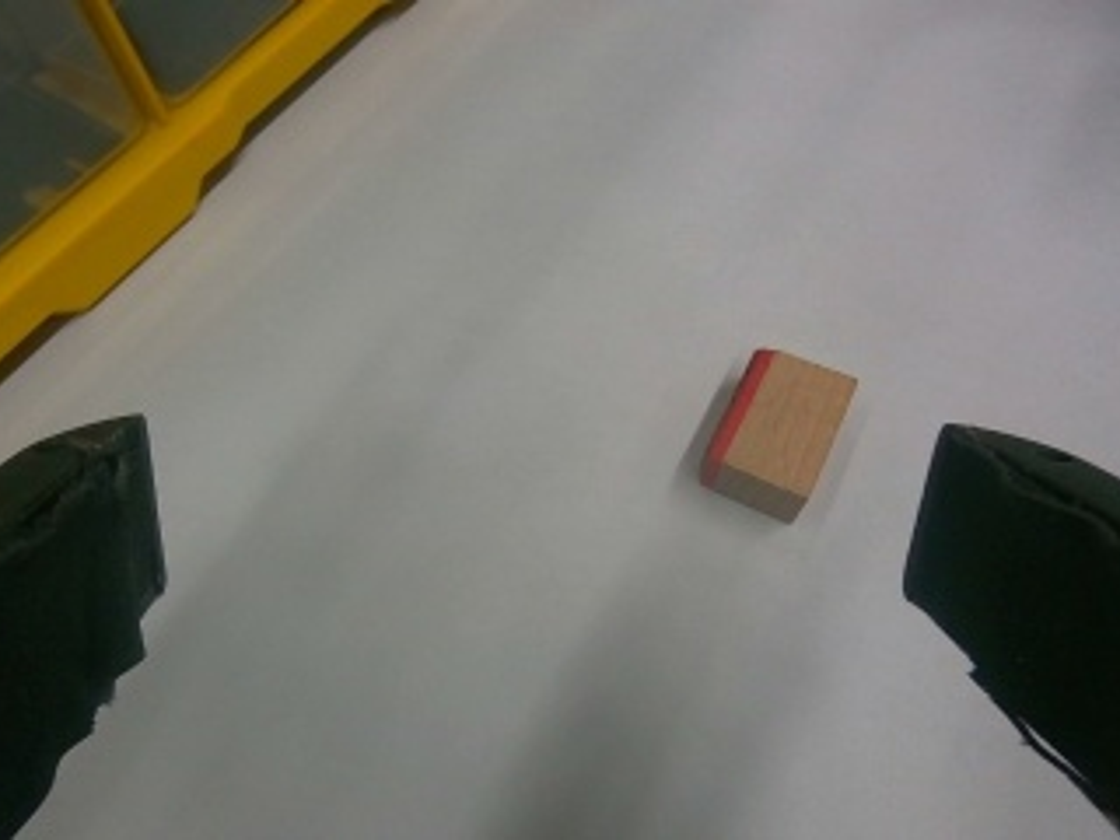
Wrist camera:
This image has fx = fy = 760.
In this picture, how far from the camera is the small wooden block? 18.0 centimeters.
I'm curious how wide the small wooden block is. 2.4 centimeters.
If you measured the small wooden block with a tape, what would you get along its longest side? 3.8 centimeters.
